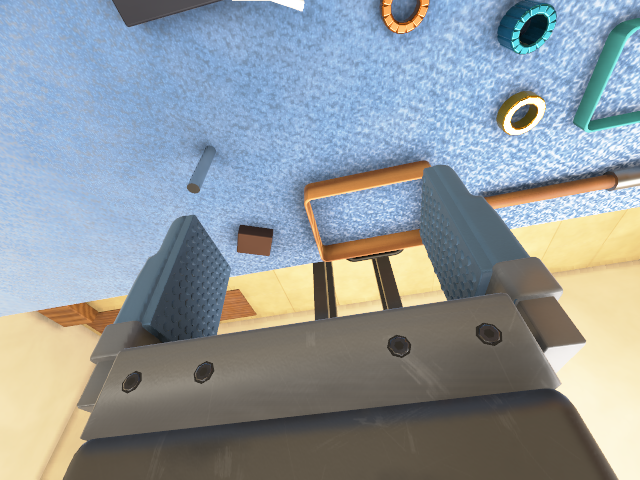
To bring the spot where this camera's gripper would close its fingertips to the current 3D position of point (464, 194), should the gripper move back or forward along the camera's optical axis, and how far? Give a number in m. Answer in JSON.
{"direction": "back", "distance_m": 0.035}

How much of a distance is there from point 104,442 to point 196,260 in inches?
2.69

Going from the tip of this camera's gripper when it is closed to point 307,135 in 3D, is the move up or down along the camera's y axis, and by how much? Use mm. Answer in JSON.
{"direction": "up", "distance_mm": 110}

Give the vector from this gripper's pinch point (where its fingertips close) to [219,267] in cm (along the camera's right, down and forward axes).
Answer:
(-4.4, 2.0, 0.5)

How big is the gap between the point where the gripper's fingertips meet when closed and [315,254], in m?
0.334

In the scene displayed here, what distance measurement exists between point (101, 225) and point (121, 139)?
5.90 inches

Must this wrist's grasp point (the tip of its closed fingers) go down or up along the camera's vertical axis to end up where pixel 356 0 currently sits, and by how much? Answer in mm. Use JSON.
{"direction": "up", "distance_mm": 194}

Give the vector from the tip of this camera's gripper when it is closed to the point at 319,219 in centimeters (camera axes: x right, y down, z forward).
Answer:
(0.2, -2.2, 28.1)

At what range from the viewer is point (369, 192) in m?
0.383

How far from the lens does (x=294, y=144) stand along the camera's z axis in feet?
1.085

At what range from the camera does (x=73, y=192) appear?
362 mm

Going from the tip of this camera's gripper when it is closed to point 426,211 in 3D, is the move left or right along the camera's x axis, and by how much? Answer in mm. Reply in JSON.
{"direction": "right", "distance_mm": 47}

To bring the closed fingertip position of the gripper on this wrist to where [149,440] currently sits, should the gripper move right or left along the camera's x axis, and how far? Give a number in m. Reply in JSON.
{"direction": "left", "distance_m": 0.031}

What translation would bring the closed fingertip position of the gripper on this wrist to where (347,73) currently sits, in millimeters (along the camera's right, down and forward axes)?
(29, -155, 150)

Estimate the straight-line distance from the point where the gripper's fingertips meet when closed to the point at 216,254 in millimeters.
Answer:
48

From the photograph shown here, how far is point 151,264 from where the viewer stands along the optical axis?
0.344ft

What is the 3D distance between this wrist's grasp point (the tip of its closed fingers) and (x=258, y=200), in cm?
26.8

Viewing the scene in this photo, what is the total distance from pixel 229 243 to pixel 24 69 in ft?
0.891

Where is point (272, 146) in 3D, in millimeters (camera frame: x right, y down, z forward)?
(-54, -107, 331)

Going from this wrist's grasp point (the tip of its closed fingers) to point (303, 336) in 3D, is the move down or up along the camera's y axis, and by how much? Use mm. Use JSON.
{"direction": "down", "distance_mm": 29}
